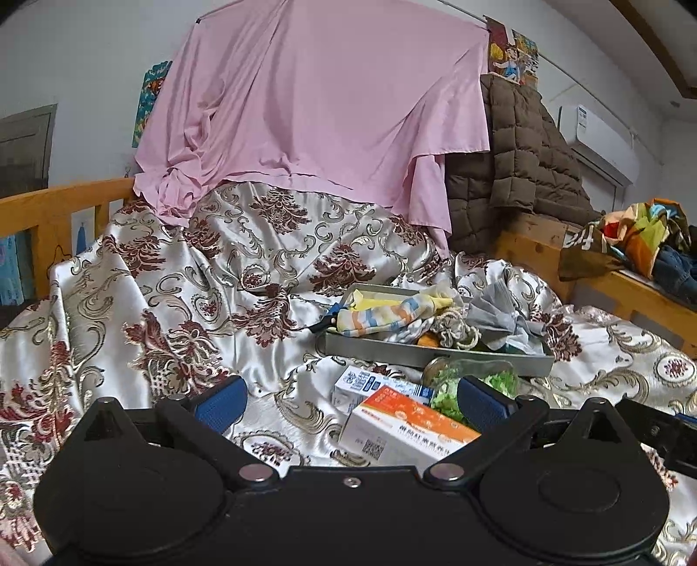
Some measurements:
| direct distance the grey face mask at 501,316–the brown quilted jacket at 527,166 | 23.3 inches. |
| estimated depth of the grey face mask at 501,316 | 18.4 inches. |
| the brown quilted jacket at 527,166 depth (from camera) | 31.0 inches. |
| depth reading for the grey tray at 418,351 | 17.4 inches. |
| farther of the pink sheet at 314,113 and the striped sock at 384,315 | The pink sheet. |
